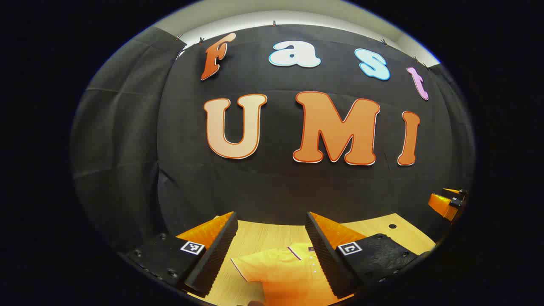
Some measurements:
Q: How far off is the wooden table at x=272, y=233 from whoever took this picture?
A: 55.7 cm
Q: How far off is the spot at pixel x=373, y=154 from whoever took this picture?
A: 45.1 cm
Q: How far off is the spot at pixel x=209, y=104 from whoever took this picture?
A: 59.0 cm
